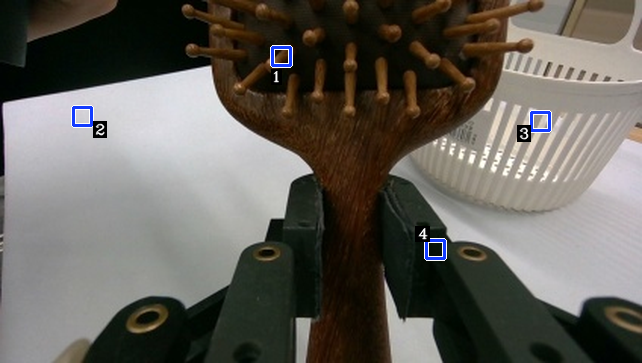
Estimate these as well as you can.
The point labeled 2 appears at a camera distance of 14.4 inches.
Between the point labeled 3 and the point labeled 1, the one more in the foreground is the point labeled 1.
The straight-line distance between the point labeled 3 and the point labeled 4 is 6.9 inches.
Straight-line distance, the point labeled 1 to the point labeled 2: 15.3 inches.
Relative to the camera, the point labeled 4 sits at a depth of 2.7 inches.
